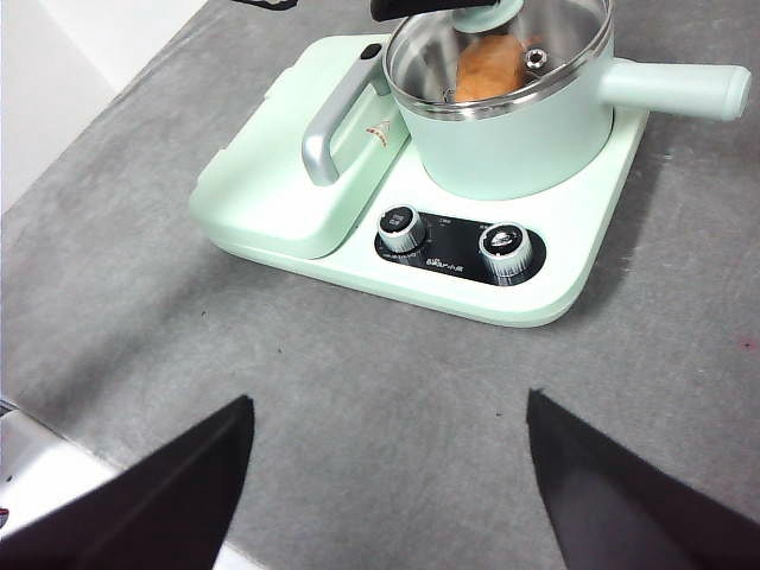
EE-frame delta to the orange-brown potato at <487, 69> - Right by 6.5 centimetres / up by 7.6 centimetres / forward by 28.4 centimetres.
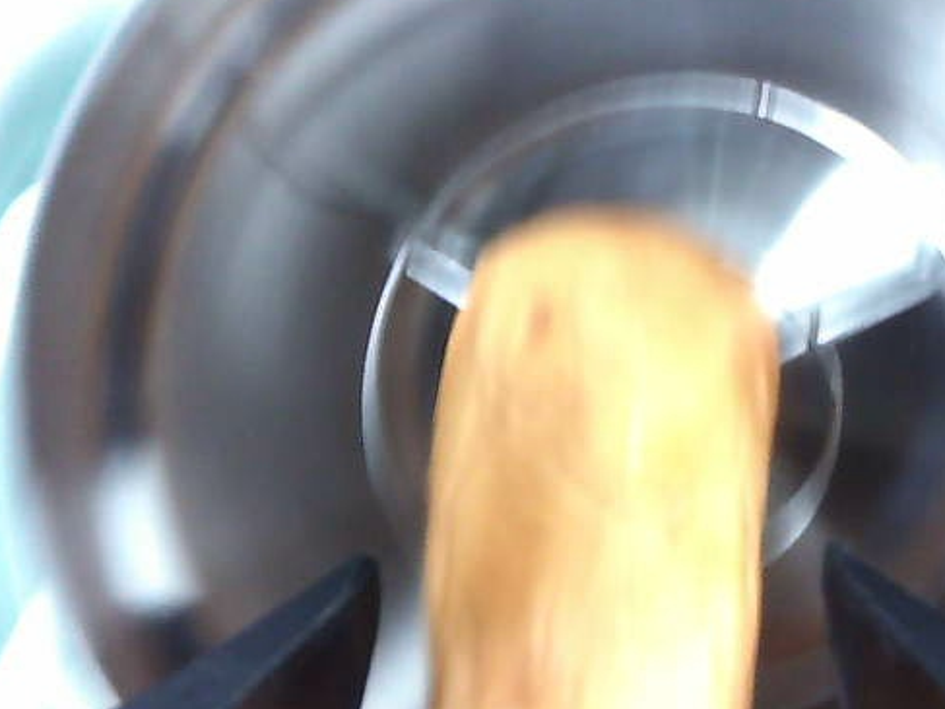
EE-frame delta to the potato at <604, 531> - Left by 0.0 centimetres / up by 1.6 centimetres / back by 1.3 centimetres.
